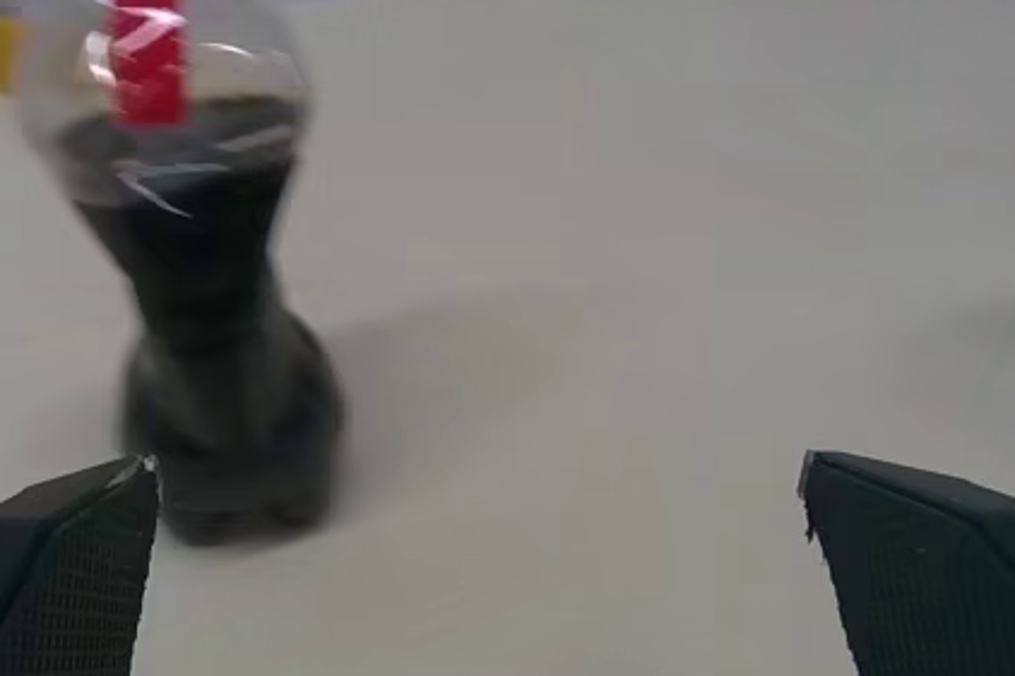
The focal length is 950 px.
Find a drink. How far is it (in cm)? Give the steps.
Position in the image: (198, 246)
Edges: (75, 206), (305, 122)
Size in the image = sqrt((305 - 75)**2 + (206 - 122)**2) = 245 px
Real size ~ 4.7 cm
Distance = focal length * real size / size in the image = 950 * 4.7 / 245 = 18.2 cm
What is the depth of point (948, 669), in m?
0.078
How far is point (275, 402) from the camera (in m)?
0.215
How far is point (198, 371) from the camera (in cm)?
20.3
